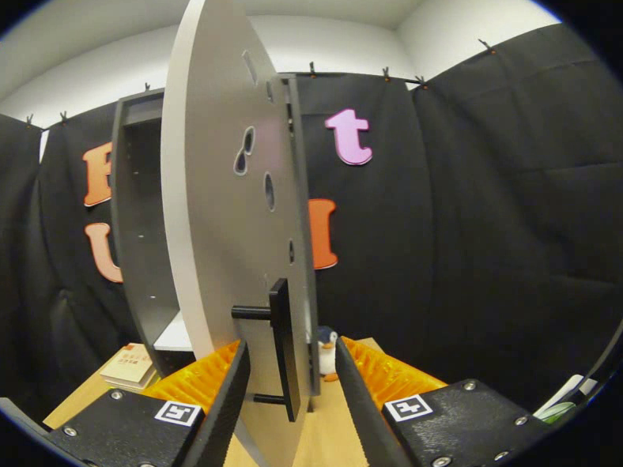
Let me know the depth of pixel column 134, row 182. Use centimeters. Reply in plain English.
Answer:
45.0 cm, roughly.
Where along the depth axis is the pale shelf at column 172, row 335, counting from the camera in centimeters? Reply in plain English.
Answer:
Roughly 48.6 cm from the viewpoint.
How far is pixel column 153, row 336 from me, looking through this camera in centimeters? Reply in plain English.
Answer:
Around 44.5 cm.
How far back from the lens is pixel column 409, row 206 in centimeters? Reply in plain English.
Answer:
Around 103.4 cm.
